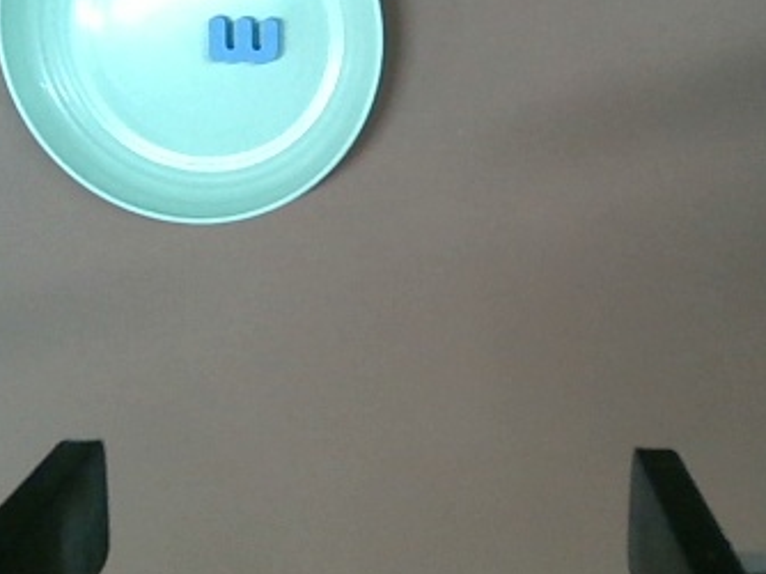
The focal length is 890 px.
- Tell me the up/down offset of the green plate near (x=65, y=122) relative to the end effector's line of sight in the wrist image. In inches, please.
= up by 2.1
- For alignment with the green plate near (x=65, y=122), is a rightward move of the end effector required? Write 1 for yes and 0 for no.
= 0
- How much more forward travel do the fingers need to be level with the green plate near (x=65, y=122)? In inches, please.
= 12.5
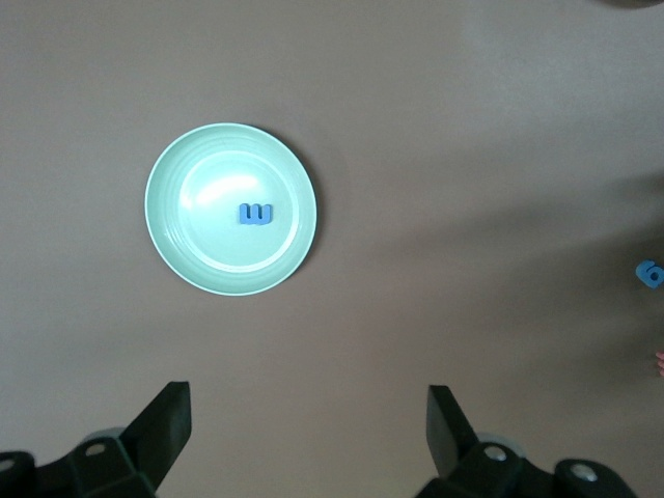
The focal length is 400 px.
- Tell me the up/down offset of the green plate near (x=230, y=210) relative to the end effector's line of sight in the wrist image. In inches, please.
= up by 3.4
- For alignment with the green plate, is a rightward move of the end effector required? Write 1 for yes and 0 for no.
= 0
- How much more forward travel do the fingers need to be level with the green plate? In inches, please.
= 12.9
